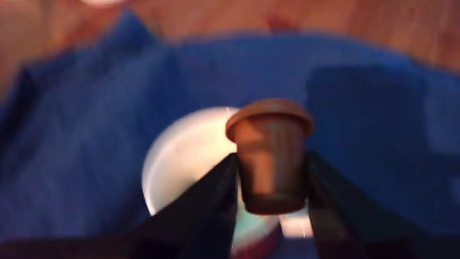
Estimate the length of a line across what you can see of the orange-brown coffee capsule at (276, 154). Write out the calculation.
Real size ≈ 3.4 cm
Endpoints: (262, 100), (291, 212)
Size in pixels = √((291 - 262)² + (212 - 100)²) = 116 px
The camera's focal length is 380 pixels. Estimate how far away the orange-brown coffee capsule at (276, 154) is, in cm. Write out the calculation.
Distance from the camera = focal length × real size / size in pixels = 380 × 3.4 / 116 = 11.1 cm
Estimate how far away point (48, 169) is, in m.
0.25
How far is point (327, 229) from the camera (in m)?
0.10
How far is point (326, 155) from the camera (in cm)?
29.6
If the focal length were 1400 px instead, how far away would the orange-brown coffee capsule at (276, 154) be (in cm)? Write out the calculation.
Distance from the camera = focal length × real size / size in pixels = 1400 × 3.4 / 116 = 41.0 cm
